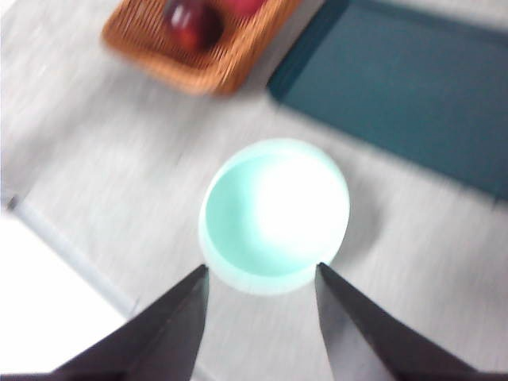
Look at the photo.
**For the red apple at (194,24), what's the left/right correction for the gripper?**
left by 7.2 centimetres

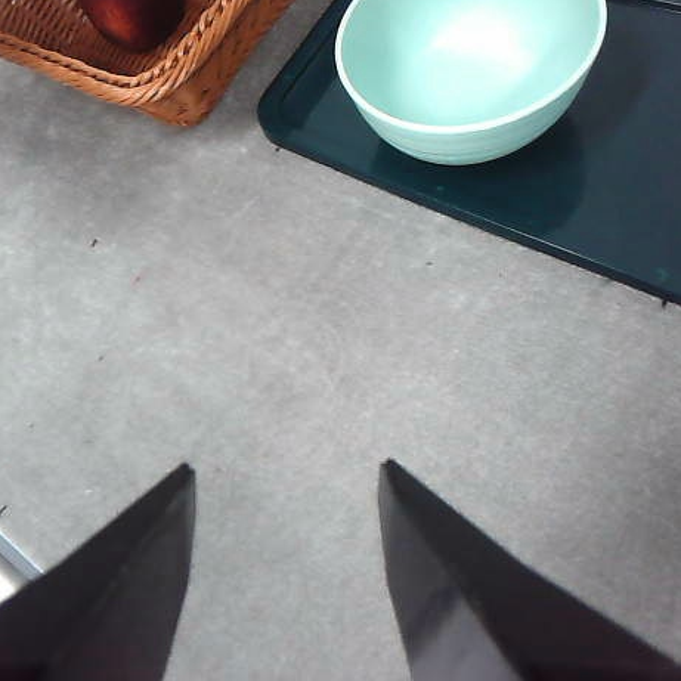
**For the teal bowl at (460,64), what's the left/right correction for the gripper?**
right by 9.6 centimetres

